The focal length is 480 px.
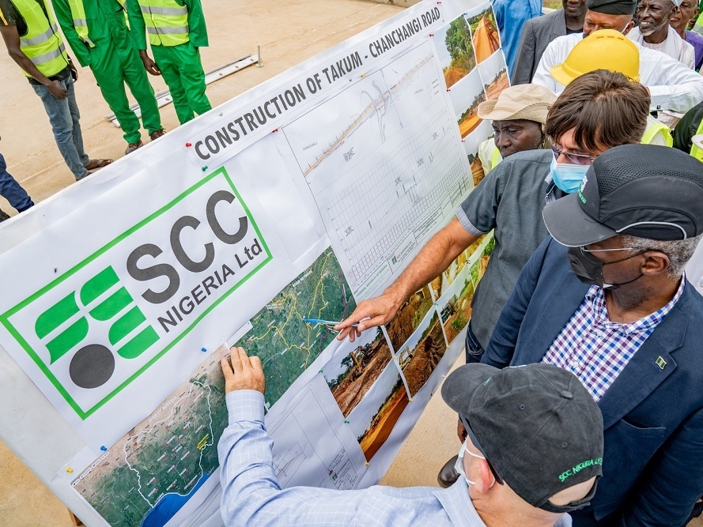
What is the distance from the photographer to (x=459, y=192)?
7.07 feet

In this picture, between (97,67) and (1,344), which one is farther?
(97,67)

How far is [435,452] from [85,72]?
22.4 feet

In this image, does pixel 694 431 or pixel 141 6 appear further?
pixel 141 6

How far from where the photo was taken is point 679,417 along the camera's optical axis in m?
1.23

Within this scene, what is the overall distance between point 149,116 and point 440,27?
383 cm

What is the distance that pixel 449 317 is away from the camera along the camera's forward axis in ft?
7.27

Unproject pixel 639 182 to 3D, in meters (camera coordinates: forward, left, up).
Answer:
(1.12, -0.69, 0.19)

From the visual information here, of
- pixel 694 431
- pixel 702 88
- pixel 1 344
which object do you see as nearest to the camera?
pixel 1 344

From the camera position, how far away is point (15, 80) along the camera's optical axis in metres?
6.28

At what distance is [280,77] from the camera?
1.38 meters

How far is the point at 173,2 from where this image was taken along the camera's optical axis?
14.2ft

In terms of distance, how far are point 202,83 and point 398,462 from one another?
4.02 metres

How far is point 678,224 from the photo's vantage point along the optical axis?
1.11m

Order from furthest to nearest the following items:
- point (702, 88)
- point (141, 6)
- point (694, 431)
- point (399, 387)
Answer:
point (141, 6) > point (702, 88) > point (399, 387) > point (694, 431)

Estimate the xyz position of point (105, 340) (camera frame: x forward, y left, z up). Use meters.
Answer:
(1.03, 0.52, -0.16)

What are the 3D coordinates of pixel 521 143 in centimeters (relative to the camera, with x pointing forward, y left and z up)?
(202, -73, 51)

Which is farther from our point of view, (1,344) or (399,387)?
(399,387)

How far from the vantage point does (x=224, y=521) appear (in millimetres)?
1132

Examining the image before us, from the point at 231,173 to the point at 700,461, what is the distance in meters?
1.47

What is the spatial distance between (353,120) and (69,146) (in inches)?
146

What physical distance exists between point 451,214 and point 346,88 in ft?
2.61

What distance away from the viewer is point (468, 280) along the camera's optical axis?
2.33 meters
